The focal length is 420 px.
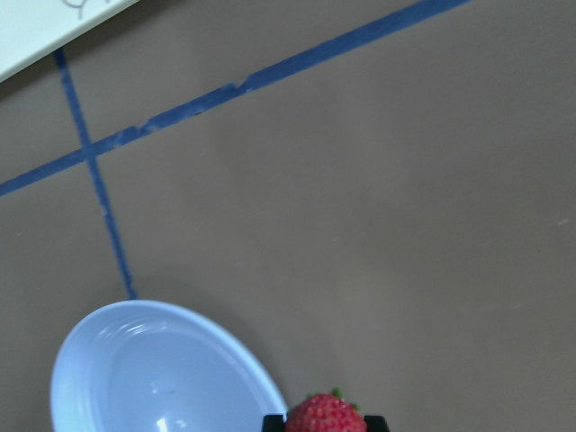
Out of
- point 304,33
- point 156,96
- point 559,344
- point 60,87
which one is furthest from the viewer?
point 60,87

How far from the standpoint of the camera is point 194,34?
0.866 feet

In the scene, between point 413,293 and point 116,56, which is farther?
point 116,56

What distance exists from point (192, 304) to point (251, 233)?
0.070m

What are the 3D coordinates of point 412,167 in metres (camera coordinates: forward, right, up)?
(0.226, 0.067, 0.025)

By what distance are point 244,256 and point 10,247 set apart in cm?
22.4

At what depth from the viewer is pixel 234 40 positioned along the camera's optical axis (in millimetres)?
254

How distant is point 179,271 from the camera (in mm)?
290

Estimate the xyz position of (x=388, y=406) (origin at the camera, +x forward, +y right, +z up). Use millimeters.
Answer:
(247, 59, -114)

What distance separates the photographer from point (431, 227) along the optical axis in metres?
0.226

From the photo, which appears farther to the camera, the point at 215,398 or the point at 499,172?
the point at 215,398

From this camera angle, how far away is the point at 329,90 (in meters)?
0.237

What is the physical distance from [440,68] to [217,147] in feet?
0.456

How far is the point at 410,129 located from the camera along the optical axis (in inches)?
8.80

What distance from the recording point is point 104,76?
294mm

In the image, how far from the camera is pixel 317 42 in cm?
23.6

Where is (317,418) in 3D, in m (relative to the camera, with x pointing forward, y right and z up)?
(0.137, 0.009, -0.067)

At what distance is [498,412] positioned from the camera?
225 millimetres

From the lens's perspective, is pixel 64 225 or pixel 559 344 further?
pixel 64 225

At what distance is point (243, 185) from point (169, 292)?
0.321 ft

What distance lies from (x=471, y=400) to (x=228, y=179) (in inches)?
7.55

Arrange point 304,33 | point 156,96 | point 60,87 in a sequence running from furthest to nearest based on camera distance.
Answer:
point 60,87 → point 156,96 → point 304,33

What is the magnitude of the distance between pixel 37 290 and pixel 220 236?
0.187 meters
